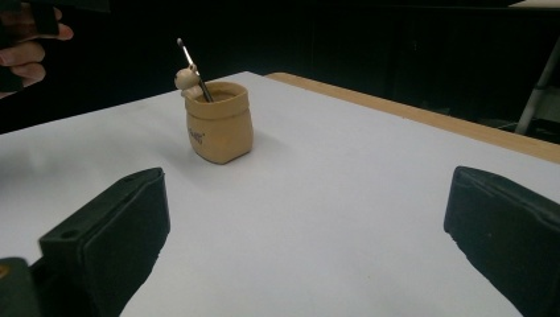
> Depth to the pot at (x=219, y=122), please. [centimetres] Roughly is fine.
Its depth is about 32 centimetres.
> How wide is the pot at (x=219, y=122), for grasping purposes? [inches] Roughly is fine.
Best guess: 3 inches.
